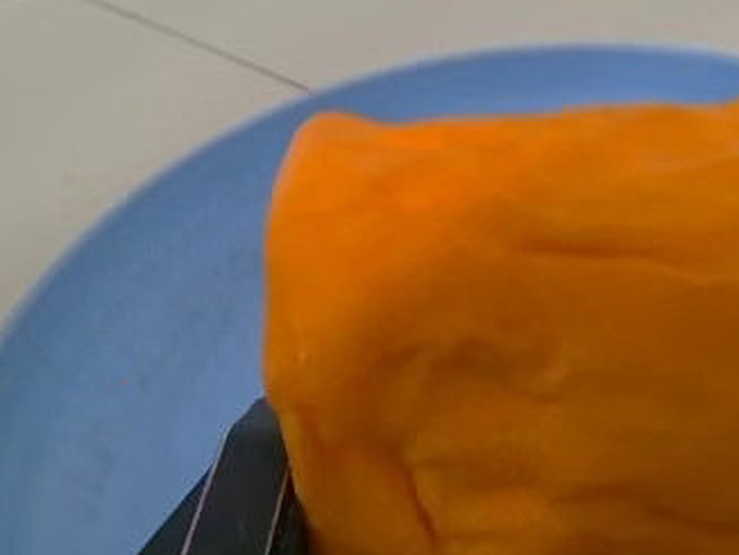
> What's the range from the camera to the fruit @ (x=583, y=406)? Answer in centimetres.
6.2
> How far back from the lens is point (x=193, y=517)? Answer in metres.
0.068
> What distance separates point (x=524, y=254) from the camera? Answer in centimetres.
6.3
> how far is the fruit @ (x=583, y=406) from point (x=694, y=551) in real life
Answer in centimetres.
1.4
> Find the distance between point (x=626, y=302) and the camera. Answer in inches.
2.4
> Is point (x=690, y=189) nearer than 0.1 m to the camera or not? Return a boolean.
true
